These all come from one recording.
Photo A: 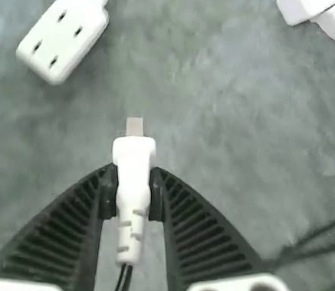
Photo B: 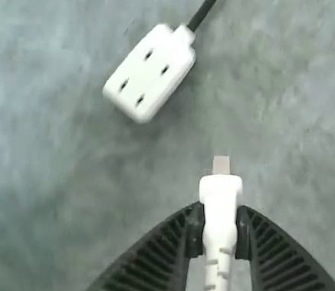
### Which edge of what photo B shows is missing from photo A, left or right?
Left

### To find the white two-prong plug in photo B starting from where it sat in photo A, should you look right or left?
Right

